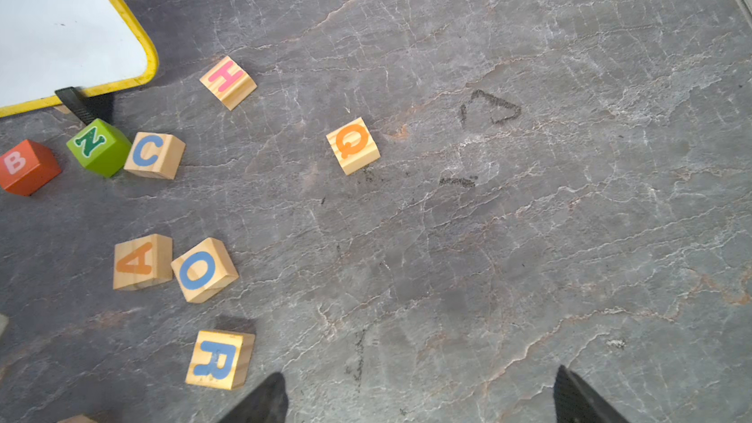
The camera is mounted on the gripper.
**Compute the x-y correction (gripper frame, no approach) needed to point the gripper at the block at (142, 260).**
Move the gripper 19.2 centimetres to the left and 2.9 centimetres down.

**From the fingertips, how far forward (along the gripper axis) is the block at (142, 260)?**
About 11.1 centimetres.

